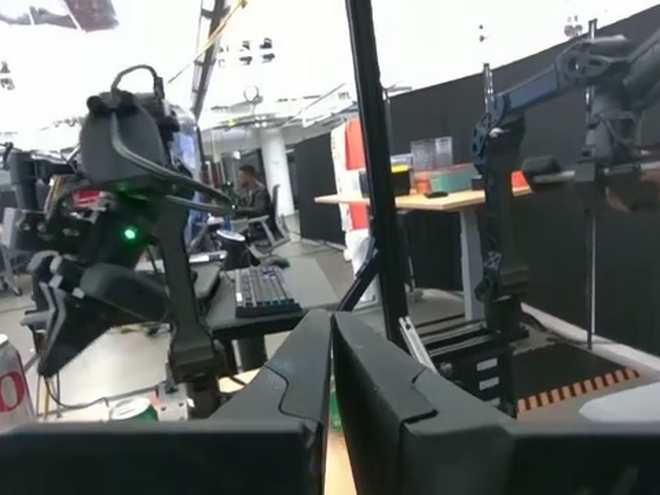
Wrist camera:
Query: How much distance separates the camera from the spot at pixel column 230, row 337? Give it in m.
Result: About 1.0 meters.
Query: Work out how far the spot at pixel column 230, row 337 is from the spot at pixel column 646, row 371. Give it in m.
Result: About 2.3 meters.
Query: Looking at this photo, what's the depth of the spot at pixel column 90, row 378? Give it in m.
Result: About 2.9 meters.
